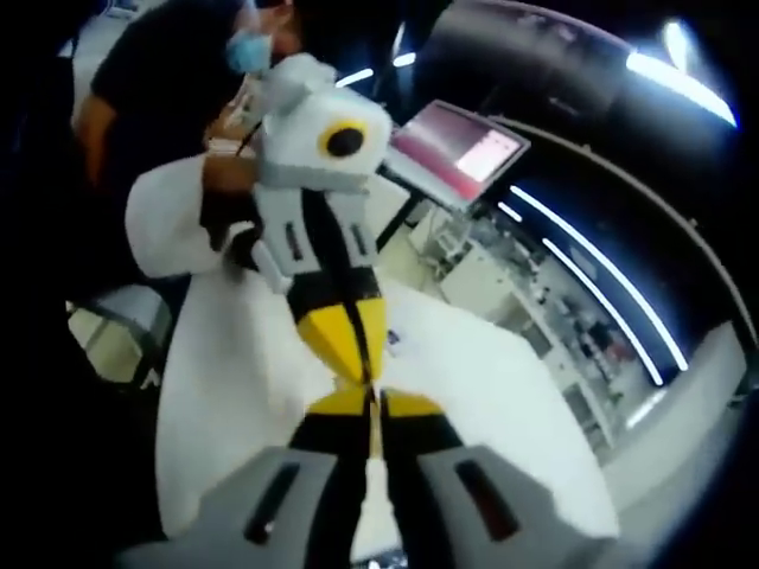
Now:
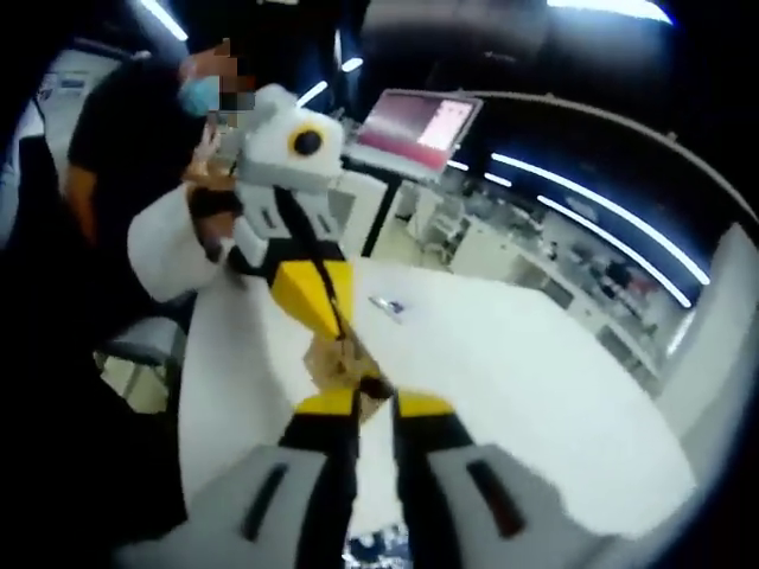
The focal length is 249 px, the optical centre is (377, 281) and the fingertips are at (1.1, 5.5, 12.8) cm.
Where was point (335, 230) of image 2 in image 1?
[371, 251]
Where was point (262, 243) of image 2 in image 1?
[286, 280]
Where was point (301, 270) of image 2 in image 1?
[331, 318]
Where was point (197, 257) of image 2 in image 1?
[199, 240]
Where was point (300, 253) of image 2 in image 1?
[331, 294]
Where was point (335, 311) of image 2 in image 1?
[364, 366]
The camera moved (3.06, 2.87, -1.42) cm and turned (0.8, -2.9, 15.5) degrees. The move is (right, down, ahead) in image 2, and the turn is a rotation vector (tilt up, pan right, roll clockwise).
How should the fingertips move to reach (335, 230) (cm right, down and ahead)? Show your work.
Same point in image 1: (371, 251)
Lens distortion: small
With the camera's turn undone = (371, 251) rotated by (-0.8, 2.9, -15.5) degrees = (376, 255)
Disparity in x = 376 − 335 = 41 px
Pixels from centre = 376 − 377 = -1 px
Depth = (focal length × move right − pixels from centre × move ahead) ÷ disparity = (249 × 3.06 − (-1) × (-1.42)) ÷ 41 = (761.94 − 1.42) ÷ 41 = 760.52 ÷ 41 = 18.5 cm
Right of the camera ≈ -3.3 cm
Down from the camera ≈ -3.9 cm
Offset = (right, down, depth) − fingertips = (-3.3, -3.9, 18.5) − (1.1, 5.5, 12.8) = (-4.4, -9.4, 5.7) cm
Would the fingertips close on that exact spot? no
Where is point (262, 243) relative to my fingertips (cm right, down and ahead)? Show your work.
Same point in image 1: (286, 280)
Lens distortion: too large to triangulate
Estimated depth ≈ 13.4 cm
Right of the camera ≈ -6.7 cm
Down from the camera ≈ -2.2 cm
Offset = (right, down, depth) − fingertips = (-6.7, -2.2, 13.4) − (1.1, 5.5, 12.8) = (-7.8, -7.7, 0.6) cm
Would the fingertips close on that exact spot? no
